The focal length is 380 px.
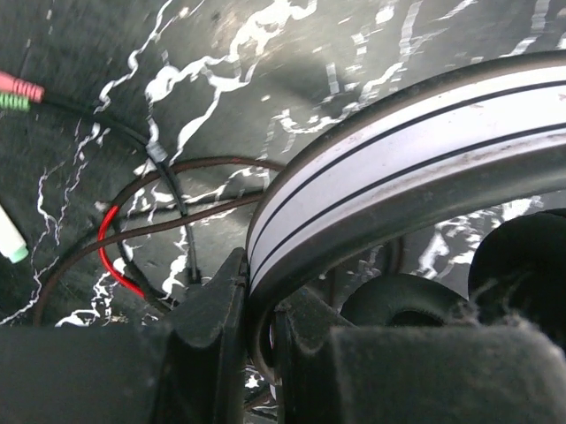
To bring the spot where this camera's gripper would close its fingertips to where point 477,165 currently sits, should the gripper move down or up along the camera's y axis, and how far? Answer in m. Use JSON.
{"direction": "up", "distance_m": 0.028}

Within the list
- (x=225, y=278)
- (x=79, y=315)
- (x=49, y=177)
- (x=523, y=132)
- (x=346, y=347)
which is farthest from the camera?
(x=79, y=315)

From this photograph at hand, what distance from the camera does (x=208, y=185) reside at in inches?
9.07

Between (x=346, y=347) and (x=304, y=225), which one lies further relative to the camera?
(x=304, y=225)

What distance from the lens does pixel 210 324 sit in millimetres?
79

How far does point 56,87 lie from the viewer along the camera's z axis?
0.633 feet

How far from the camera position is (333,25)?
0.216 meters

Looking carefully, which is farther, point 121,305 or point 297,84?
point 121,305

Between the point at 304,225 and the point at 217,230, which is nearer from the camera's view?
the point at 304,225

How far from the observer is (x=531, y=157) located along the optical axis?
69 mm

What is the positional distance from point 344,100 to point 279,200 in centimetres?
14.8

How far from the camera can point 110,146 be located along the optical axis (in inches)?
8.25

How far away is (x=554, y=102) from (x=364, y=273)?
21.7 cm

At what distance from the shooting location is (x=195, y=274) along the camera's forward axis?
0.249 meters

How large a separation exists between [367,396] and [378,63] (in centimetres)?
22.9

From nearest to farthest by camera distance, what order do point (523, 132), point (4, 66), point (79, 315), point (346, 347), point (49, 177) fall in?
point (346, 347) → point (523, 132) → point (4, 66) → point (49, 177) → point (79, 315)

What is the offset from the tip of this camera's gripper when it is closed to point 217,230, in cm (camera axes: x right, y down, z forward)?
(-3.2, -0.8, 9.4)

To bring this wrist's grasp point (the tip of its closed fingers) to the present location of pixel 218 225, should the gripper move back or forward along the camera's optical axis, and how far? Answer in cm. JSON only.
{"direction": "forward", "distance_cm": 9.3}

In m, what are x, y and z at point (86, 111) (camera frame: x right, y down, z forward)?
(-0.106, -0.054, 0.200)

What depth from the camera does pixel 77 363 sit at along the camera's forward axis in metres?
0.031

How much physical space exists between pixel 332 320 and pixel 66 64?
190mm

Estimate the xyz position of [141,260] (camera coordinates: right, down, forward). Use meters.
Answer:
(-0.090, 0.031, 0.237)

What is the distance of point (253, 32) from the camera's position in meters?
0.207

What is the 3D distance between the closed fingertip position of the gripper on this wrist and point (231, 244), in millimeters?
102

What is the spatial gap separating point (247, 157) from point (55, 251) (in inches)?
5.07

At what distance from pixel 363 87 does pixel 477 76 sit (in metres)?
0.157

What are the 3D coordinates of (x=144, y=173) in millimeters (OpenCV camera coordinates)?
(-81, -22, 219)
